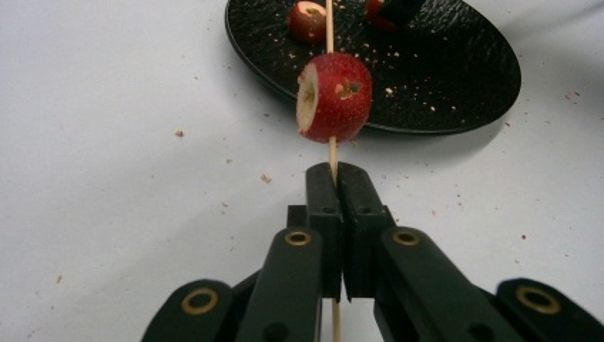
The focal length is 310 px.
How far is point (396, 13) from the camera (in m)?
0.217
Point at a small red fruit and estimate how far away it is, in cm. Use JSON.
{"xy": [334, 80], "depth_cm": 8.4}
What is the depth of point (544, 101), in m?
0.233
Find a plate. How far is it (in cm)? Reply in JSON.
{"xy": [443, 67], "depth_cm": 22.3}
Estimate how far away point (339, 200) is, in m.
0.091
